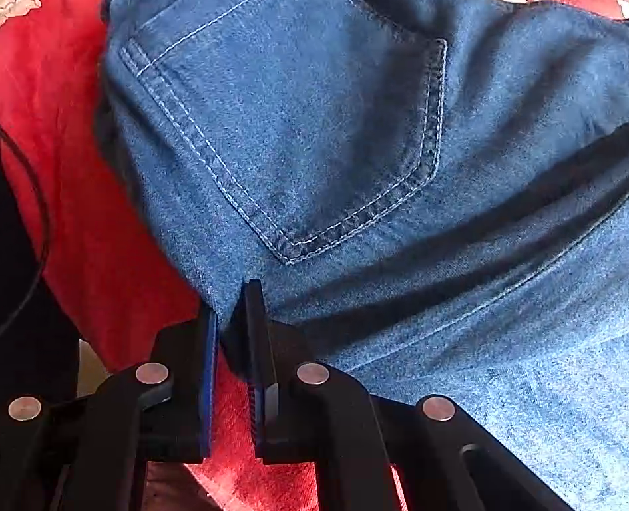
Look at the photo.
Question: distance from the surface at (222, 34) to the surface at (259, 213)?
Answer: Looks like 7.5 cm.

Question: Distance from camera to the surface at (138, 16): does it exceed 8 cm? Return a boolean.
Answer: True

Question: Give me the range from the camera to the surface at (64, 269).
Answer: Estimated at 18.1 cm.

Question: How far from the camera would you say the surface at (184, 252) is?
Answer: It's 11.4 cm away.

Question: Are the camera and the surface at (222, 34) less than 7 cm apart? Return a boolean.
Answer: False

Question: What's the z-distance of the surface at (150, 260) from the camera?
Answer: 15.9 cm, roughly.

